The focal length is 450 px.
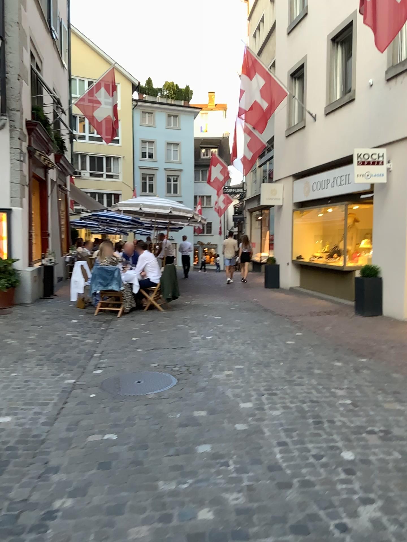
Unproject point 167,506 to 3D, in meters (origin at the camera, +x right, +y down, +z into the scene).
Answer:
(-0.18, 1.24, 2.31)

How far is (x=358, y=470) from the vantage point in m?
2.66

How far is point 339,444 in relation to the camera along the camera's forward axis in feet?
9.84

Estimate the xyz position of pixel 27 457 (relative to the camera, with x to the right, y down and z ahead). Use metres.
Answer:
(-1.10, 1.21, 2.82)

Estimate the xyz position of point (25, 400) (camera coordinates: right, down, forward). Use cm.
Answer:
(-148, 113, 375)

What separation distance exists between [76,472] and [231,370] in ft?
7.26

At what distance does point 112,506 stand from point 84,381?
80.5 inches

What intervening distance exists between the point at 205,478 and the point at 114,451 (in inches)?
26.7

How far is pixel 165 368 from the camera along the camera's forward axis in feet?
15.3

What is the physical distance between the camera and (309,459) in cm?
279

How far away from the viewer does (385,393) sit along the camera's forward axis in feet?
13.3

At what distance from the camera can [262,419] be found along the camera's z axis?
3.40 m

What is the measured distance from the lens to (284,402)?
376 cm

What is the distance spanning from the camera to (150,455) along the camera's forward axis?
9.32 ft

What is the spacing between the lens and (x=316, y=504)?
2.32 m
